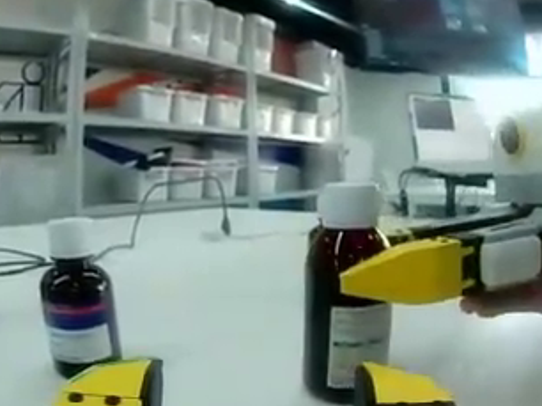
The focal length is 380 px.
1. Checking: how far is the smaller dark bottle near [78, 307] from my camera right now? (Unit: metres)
That's 0.184 m.
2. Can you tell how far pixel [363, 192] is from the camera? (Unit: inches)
Pixel [363, 192] sits about 7.2 in away.
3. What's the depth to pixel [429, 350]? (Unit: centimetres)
23.7 cm.
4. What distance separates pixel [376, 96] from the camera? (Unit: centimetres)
About 293.4 cm.
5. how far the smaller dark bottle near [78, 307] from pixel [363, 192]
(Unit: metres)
Looks like 0.165 m.
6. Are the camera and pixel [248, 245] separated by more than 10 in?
yes
